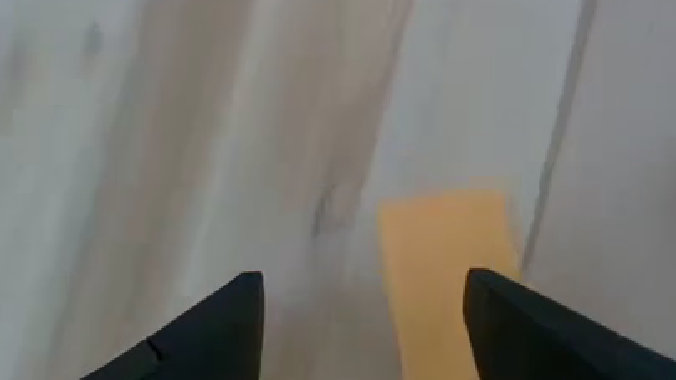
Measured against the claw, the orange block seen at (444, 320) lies right.
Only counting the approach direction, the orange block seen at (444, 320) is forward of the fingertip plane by 1.0 inches.
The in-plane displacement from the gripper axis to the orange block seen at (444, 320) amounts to 0.9 inches to the right and 0.8 inches down.
